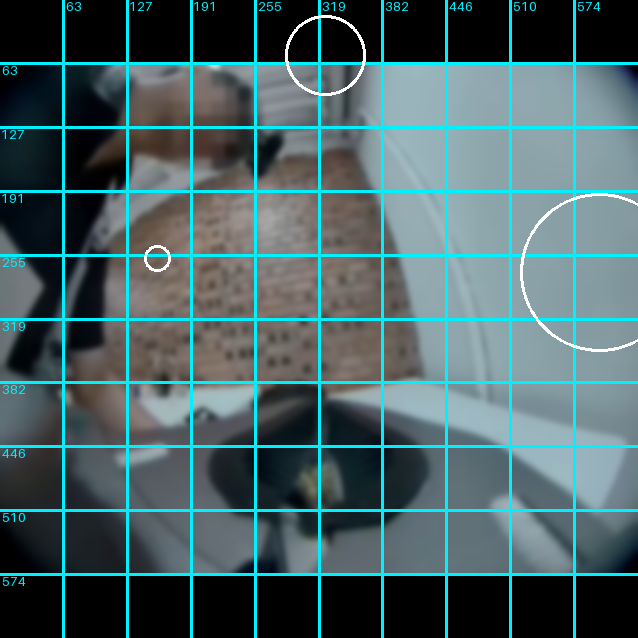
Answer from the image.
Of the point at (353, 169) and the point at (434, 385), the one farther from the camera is the point at (353, 169).
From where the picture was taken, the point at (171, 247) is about nine hundred eighty millimetres away.
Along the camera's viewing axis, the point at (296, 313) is eight hundred fifty-three millimetres out.
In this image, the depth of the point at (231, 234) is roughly nine hundred forty-seven millimetres.
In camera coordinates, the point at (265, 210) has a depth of nine hundred fifty-five millimetres.
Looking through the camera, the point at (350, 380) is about seven hundred ninety-four millimetres away.
